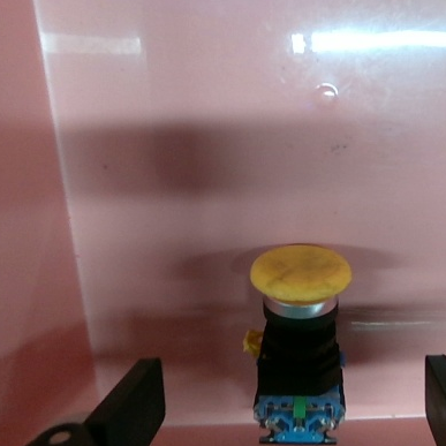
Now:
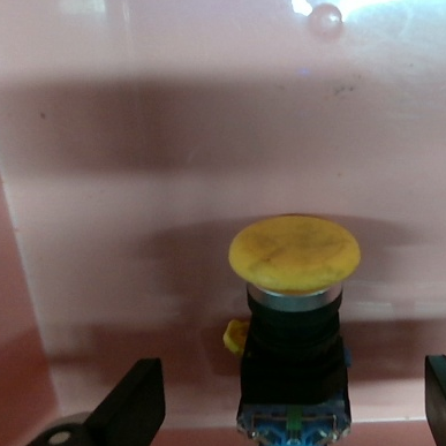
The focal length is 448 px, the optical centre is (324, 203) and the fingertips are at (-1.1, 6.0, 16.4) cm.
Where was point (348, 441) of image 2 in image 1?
[343, 430]
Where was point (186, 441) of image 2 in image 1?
[210, 429]
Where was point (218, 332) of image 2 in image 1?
[239, 337]
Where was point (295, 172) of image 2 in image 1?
[301, 210]
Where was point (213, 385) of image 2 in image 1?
[235, 380]
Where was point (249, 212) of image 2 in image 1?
[265, 241]
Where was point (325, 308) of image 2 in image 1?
[324, 316]
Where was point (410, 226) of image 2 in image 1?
[393, 253]
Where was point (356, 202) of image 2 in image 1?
[349, 234]
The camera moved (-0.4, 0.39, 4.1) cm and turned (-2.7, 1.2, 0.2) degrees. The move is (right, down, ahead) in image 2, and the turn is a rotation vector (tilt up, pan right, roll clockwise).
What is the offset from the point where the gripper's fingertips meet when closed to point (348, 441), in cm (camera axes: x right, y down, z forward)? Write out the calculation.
Same point in image 1: (343, 430)
Lens distortion: small
Without the rotation = (343, 430) rotated by (2.7, -1.2, -0.2) degrees = (334, 404)
Shift in y = 404 − 441 = -37 px
Pixels from centre = 404 − 203 = 201 px
Depth = (focal length × move down − pixels from centre × move ahead) / shift = (448 × 0.39 − 201 × 4.1) / (-37) = (174.72 − 824.1) / (-37) = -649.38 / (-37) = 17.6 cm
Right of the camera = (x − centre x) × depth / focal length = (348 − 324) × 17.6 / 448 = 0.9 cm
Down from the camera = (y − centre y) × depth / focal length = (441 − 203) × 17.6 / 448 = 9.3 cm
Offset = (right, down, depth) − fingertips = (0.9, 9.3, 17.6) − (-1.1, 6.0, 16.4) = (2.0, 3.3, 1.2) cm
Between the fingers? no
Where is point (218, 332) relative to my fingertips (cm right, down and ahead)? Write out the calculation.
Same point in image 1: (239, 337)
Lens distortion: small
Without the rotation = (239, 337) rotated by (2.7, -1.2, -0.2) degrees = (231, 315)
Shift in y = 315 − 332 = -17 px
Pixels from centre = 315 − 203 = 112 px
Depth = (focal length × move down − pixels from centre × move ahead) / shift = (448 × 0.39 − 112 × 4.1) / (-17) = (174.72 − 459.2) / (-17) = -284.48 / (-17) = 16.7 cm
Right of the camera = (x − centre x) × depth / focal length = (218 − 324) × 16.7 / 448 = -4.0 cm
Down from the camera = (y − centre y) × depth / focal length = (332 − 203) × 16.7 / 448 = 4.8 cm
Offset = (right, down, depth) − fingertips = (-4.0, 4.8, 16.7) − (-1.1, 6.0, 16.4) = (-2.9, -1.2, 0.3) cm
Between the fingers? maybe
